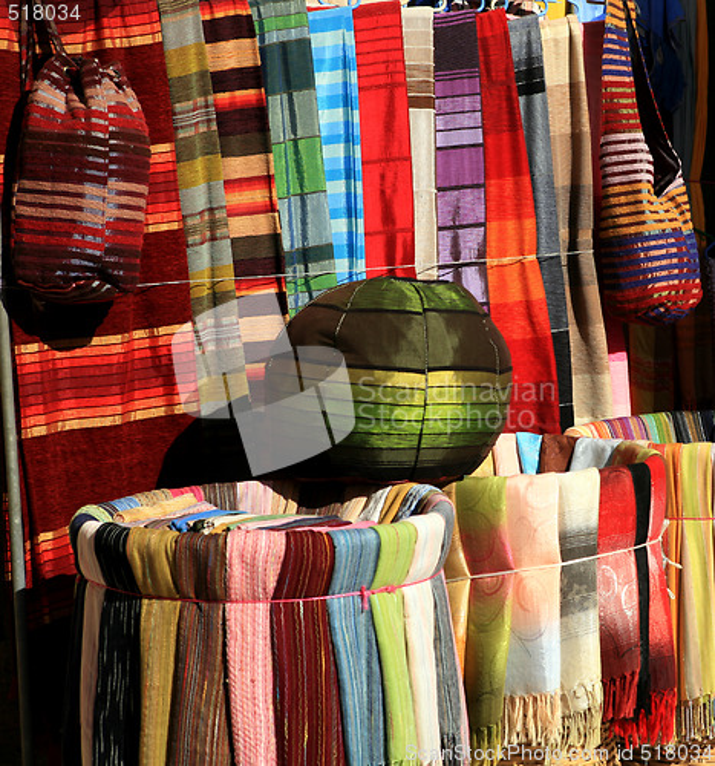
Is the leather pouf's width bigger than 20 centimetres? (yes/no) yes
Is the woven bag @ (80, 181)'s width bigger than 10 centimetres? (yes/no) yes
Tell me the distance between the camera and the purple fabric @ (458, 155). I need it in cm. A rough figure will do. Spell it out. three hundred forty-one centimetres
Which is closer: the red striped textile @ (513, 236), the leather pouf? the leather pouf
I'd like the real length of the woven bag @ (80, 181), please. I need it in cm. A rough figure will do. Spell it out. fifty-eight centimetres
